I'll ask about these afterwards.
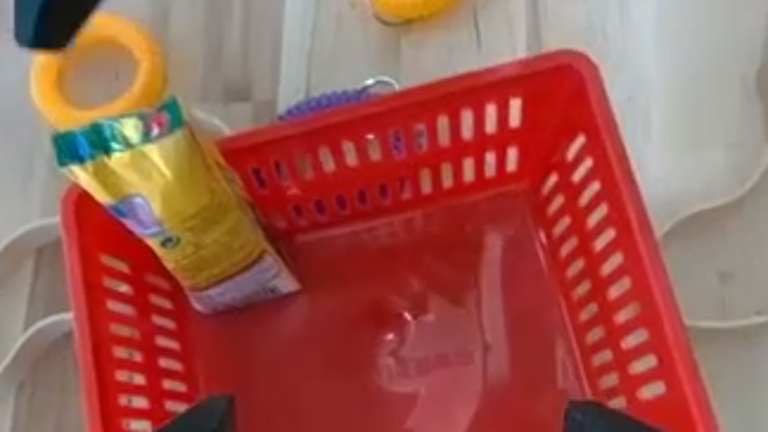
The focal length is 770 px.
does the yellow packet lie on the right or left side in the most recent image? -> left
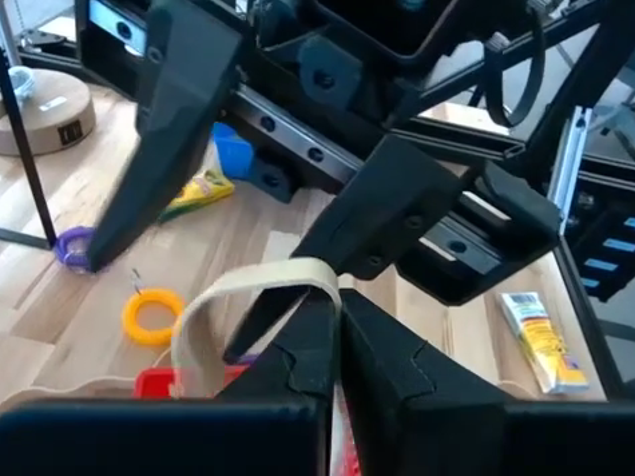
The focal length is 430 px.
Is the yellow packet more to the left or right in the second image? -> right
